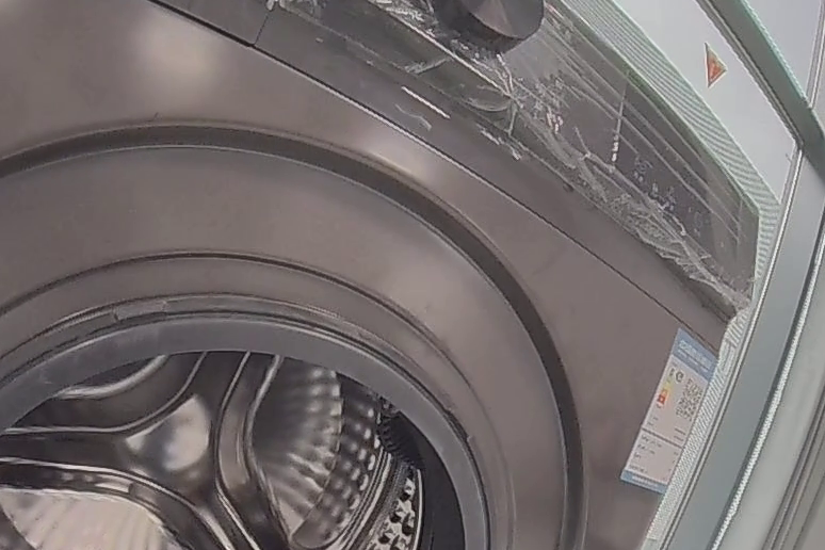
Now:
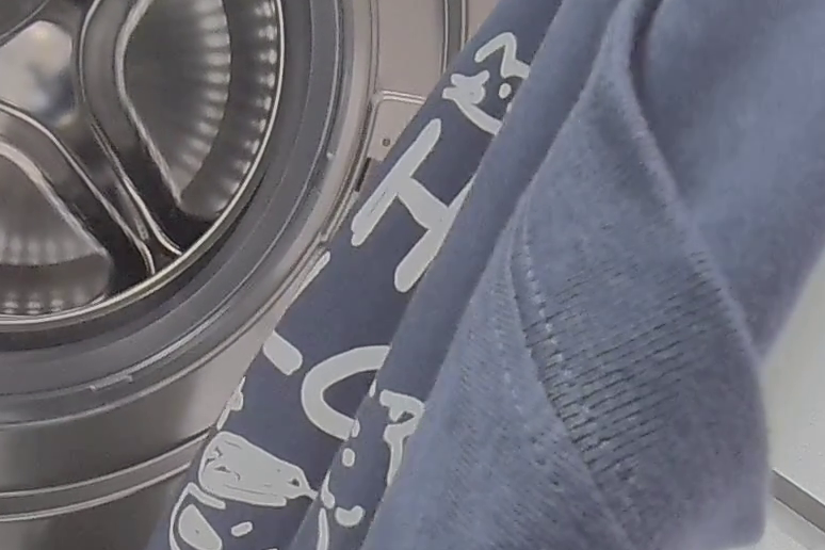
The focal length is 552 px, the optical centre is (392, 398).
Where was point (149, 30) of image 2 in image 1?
[269, 401]
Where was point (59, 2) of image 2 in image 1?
[192, 377]
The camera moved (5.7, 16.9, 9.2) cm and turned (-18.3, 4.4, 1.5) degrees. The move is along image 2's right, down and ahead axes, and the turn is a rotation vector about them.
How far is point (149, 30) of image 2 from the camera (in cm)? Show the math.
Match in image 1: (269, 401)
Lens distortion: too large to triangulate
Depth ≈ 42.7 cm
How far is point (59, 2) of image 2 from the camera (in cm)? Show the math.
Match in image 1: (192, 377)
Lens distortion: too large to triangulate
Depth ≈ 36.3 cm
